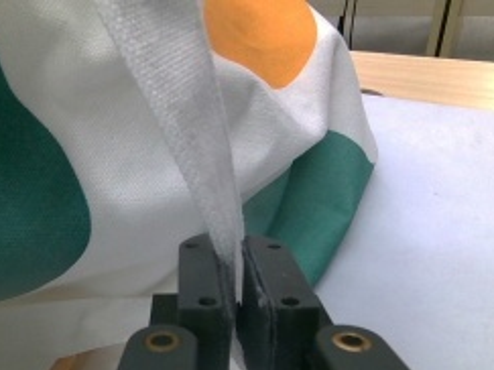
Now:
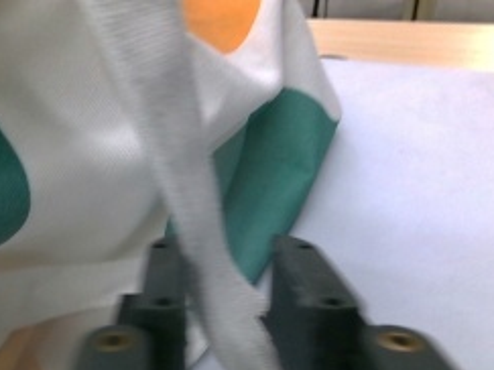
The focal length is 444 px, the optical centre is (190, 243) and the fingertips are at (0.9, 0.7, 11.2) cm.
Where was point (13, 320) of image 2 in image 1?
[63, 347]
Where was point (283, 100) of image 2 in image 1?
[327, 144]
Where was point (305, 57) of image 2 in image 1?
[350, 104]
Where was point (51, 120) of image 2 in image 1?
[113, 154]
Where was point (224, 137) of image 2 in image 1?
[269, 179]
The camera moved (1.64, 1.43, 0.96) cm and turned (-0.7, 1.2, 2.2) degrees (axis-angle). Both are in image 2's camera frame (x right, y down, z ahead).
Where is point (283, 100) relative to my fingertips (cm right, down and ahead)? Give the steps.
Same point in image 1: (327, 144)
Lens distortion: small
Without the rotation = (327, 144) rotated by (0.7, -1.2, -2.2) degrees = (313, 134)
Shift in y = 134 − 100 = 34 px
Pixels from centre = 134 − 243 = -109 px
Depth = (focal length × move down − pixels from centre × move ahead) / shift = (444 × 1.43 − (-109) × 0.96) / 34 = (634.92 − (-104.64)) / 34 = 739.56 / 34 = 21.8 cm
Right of the camera = (x − centre x) × depth / focal length = (283 − 190) × 21.8 / 444 = 4.6 cm
Down from the camera = (y − centre y) × depth / focal length = (100 − 243) × 21.8 / 444 = -7.0 cm
From the fingertips = (right, down, depth) − fingertips = (4.6, -7.0, 21.8) − (0.9, 0.7, 11.2) = (3.7, -7.7, 10.6) cm
Is that point where the fingertips would close? no
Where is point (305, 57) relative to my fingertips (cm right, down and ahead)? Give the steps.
Same point in image 1: (350, 104)
Lens distortion: small
Without the rotation = (350, 104) rotated by (0.7, -1.2, -2.2) degrees = (335, 93)
Shift in y = 93 − 57 = 36 px
Pixels from centre = 93 − 243 = -150 px
Depth = (focal length × move down − pixels from centre × move ahead) / shift = (444 × 1.43 − (-150) × 0.96) / 36 = (634.92 − (-144)) / 36 = 778.92 / 36 = 21.6 cm
Right of the camera = (x − centre x) × depth / focal length = (305 − 190) × 21.6 / 444 = 5.6 cm
Down from the camera = (y − centre y) × depth / focal length = (57 − 243) × 21.6 / 444 = -9.0 cm
From the fingertips = (right, down, depth) − fingertips = (5.6, -9.0, 21.6) − (0.9, 0.7, 11.2) = (4.7, -9.7, 10.4) cm
Is that point where the fingertips would close? no
